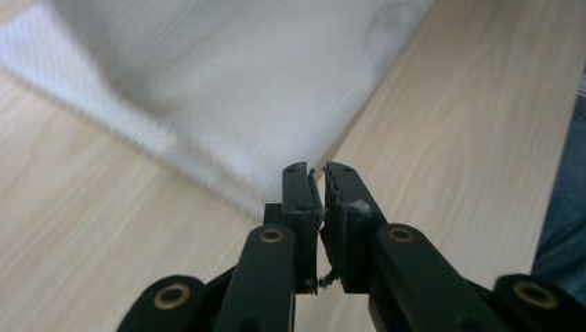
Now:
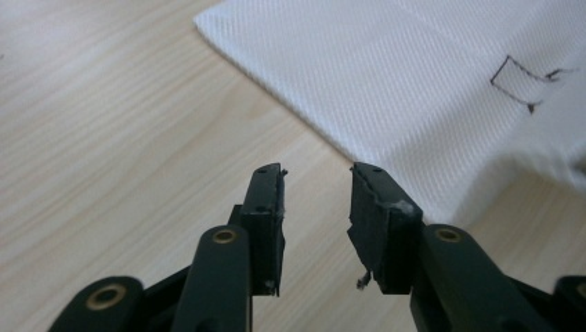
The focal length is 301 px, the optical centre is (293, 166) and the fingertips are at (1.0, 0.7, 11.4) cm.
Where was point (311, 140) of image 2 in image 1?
[145, 167]
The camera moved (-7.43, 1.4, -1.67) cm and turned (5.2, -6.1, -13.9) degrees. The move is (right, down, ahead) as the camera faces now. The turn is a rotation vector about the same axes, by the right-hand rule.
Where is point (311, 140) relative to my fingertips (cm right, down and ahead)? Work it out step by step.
Same point in image 1: (145, 167)
Lens distortion: small
With the camera's turn undone = (145, 167) rotated by (-5.2, 6.1, 13.9) degrees = (183, 163)
Parallax in x = 183 - 311 = -128 px
Pixels from centre = 183 - 293 = -110 px
Depth = (focal length * move right - pixels from centre * move ahead) / parallax = (301 * (-7.43) - (-110) * (-1.67)) / (-128) = (-2236.43 - 183.7) / (-128) = -2420.13 / (-128) = 18.9 cm
Right of the camera = (x - centre x) * depth / focal length = (311 - 293) * 18.9 / 301 = 1.1 cm
Down from the camera = (y - centre y) * depth / focal length = (140 - 166) * 18.9 / 301 = -1.6 cm
From the fingertips = (right, down, depth) - fingertips = (1.1, -1.6, 18.9) - (1.0, 0.7, 11.4) = (0.1, -2.3, 7.5) cm
Between the fingers? no
